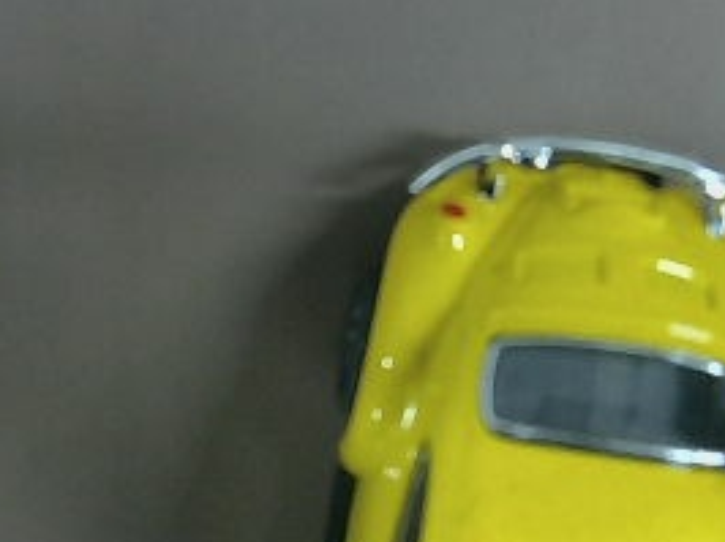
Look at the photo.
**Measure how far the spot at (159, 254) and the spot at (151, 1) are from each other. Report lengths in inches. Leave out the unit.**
1.1

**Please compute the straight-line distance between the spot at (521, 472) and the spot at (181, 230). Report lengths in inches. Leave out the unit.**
2.2

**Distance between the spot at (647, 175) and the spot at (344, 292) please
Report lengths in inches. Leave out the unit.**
1.5

